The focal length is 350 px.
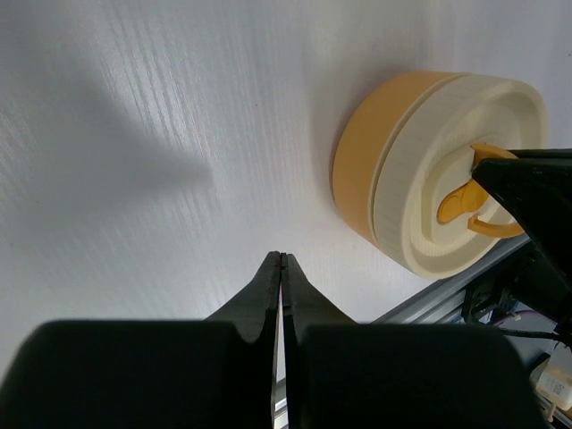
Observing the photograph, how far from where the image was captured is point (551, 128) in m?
0.347

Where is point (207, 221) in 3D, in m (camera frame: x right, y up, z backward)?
(-0.043, -0.002, -0.188)

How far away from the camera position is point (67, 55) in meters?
0.128

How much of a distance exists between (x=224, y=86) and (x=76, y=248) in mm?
102

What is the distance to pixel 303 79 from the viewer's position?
18.3 cm

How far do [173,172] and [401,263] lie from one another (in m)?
0.130

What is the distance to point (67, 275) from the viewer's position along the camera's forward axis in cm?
16.1

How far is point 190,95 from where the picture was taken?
0.157m

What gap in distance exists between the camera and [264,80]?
0.565 ft

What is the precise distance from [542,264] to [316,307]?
0.449 metres

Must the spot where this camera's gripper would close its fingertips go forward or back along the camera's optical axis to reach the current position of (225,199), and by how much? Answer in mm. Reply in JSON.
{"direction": "forward", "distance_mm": 39}

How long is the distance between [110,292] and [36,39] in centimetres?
11.5

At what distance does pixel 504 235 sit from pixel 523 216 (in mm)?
25

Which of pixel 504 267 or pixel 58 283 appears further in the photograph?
pixel 504 267

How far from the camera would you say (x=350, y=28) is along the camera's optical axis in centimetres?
18.5

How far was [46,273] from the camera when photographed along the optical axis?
156 millimetres

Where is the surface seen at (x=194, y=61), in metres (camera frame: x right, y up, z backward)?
(-0.041, 0.069, -0.152)

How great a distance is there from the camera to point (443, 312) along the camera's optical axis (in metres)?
0.391

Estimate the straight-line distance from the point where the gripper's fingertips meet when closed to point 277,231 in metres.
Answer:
0.068

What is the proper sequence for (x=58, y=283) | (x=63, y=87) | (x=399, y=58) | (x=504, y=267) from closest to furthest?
(x=63, y=87), (x=58, y=283), (x=399, y=58), (x=504, y=267)

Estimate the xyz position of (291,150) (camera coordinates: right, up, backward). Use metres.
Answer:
(0.003, 0.038, -0.198)

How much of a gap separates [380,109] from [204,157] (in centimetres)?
9.7

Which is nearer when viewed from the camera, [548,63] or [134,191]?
[134,191]

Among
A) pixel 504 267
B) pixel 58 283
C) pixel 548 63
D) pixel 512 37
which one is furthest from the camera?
pixel 504 267

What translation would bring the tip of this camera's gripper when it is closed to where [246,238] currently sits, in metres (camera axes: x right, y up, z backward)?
(-0.022, 0.007, -0.057)

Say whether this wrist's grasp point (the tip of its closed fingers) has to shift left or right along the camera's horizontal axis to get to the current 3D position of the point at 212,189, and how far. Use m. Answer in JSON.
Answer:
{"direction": "left", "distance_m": 0.037}

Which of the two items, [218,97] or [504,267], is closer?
[218,97]
